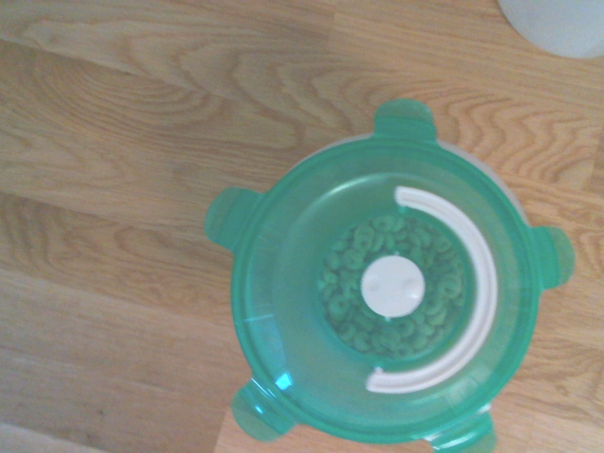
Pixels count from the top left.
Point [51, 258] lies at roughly 0.377 m from the camera.
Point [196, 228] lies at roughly 0.380 m from the camera.
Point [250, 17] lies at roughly 0.391 m from the camera.
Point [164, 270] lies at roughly 0.378 m from the camera.
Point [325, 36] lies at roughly 0.392 m from the camera.
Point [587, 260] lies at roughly 0.382 m from the camera.
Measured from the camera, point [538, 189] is 0.386 m away.
